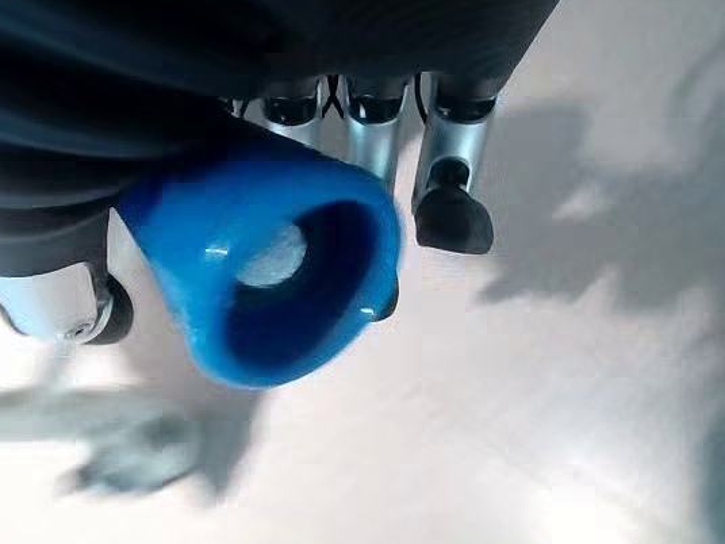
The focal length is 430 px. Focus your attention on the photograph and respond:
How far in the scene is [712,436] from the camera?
309 millimetres

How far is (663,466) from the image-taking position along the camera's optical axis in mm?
315

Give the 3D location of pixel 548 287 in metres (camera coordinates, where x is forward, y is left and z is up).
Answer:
(0.379, -0.154, -0.014)

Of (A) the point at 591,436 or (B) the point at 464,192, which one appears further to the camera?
(A) the point at 591,436

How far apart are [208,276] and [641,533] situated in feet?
1.225

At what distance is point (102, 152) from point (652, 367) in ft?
1.246

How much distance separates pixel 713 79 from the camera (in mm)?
380

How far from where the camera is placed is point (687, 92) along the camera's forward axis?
1.260 feet

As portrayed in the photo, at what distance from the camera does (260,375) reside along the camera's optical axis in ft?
0.264

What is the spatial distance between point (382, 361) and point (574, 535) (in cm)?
20.0

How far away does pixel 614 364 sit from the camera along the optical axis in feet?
1.130

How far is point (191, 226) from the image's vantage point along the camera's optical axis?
0.072 metres

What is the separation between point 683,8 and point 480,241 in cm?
42.2

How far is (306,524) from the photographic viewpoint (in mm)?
429

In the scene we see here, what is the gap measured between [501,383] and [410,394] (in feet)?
0.268

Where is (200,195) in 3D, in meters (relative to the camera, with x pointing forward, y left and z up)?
(0.075, 0.029, 0.014)

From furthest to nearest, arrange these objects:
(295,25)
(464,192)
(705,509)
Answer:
(705,509), (464,192), (295,25)

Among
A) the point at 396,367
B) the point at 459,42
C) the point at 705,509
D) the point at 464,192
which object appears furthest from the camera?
the point at 396,367

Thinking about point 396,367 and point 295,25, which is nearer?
point 295,25

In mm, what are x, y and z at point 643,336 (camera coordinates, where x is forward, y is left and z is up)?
(342, -207, -49)

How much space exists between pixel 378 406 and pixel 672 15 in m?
0.436

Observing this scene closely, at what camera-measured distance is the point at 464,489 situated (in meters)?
0.368

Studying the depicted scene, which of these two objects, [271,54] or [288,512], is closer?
[271,54]
